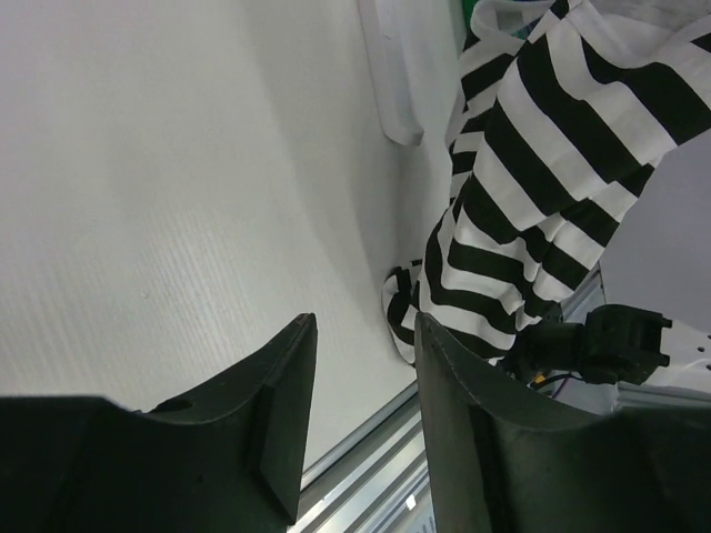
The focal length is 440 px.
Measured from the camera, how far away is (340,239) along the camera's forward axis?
1.192 feet

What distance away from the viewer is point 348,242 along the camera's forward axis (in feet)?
1.212

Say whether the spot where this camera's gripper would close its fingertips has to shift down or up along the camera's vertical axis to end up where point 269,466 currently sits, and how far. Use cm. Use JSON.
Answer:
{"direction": "down", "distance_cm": 1.9}

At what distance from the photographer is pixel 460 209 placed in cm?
30.2

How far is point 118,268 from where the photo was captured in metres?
0.245

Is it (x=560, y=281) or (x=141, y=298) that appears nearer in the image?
(x=141, y=298)

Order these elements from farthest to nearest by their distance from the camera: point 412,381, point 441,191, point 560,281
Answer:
1. point 441,191
2. point 412,381
3. point 560,281

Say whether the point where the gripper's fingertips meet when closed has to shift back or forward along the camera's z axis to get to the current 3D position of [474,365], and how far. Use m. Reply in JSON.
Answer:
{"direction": "back", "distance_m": 0.052}

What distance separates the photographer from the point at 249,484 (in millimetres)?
70

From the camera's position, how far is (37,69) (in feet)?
0.731

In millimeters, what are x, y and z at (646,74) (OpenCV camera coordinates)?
(153, -103, 230)

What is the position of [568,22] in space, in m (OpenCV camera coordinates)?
(0.118, -0.139, 0.244)

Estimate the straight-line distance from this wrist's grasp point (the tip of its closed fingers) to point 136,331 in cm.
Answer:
16.7

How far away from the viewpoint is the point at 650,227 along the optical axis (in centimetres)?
71.7

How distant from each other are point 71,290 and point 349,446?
0.240 m

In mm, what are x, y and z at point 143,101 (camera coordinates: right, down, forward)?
(-131, -100, 259)

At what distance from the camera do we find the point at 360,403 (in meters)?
0.371

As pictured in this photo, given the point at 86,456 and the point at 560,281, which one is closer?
the point at 86,456

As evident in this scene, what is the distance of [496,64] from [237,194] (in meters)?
0.205

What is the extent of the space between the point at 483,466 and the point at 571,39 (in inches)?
10.44

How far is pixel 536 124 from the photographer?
26.0 centimetres

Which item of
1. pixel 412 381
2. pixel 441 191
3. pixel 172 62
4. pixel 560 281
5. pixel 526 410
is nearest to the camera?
pixel 526 410

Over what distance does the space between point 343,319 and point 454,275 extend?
100 millimetres

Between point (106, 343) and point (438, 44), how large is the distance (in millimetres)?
436

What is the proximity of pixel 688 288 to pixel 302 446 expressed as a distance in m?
0.807

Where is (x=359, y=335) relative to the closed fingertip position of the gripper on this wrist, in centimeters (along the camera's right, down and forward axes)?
(-0.2, 4.0, 22.4)

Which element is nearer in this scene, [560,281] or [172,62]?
[172,62]
